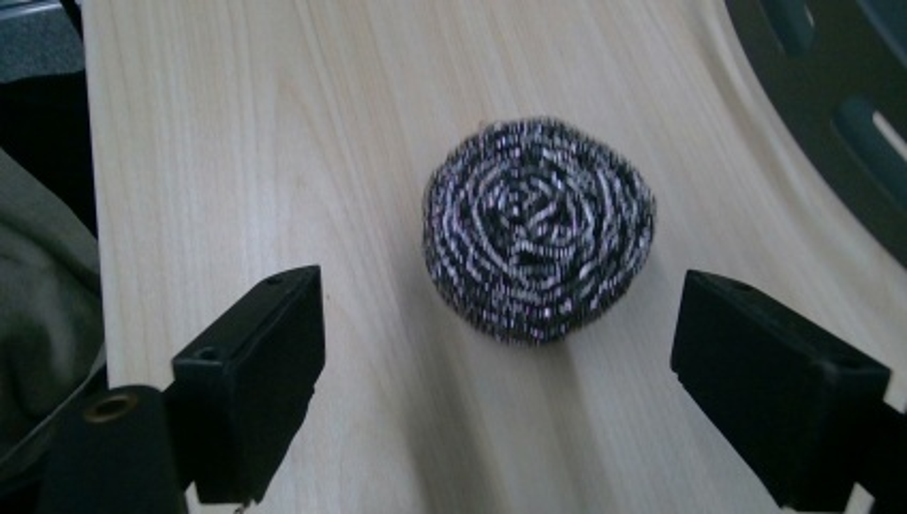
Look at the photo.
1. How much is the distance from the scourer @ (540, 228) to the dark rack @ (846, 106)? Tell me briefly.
Looks like 10.9cm.
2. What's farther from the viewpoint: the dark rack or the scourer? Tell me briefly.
The dark rack is deeper.
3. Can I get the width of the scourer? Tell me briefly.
Probably around 5.5cm.
